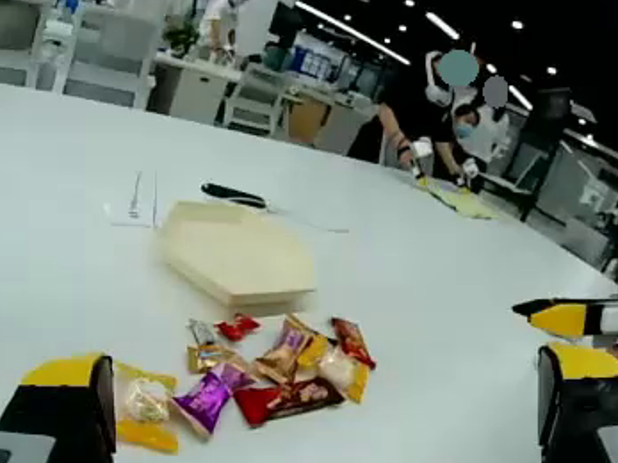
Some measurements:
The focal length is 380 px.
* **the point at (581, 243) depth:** 13.0 ft
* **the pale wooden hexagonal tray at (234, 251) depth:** 1.6 ft
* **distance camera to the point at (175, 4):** 6.3 ft
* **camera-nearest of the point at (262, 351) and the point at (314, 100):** The point at (262, 351)
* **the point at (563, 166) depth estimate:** 15.0 ft
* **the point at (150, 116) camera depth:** 3.0 ft
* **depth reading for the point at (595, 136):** 14.5 ft
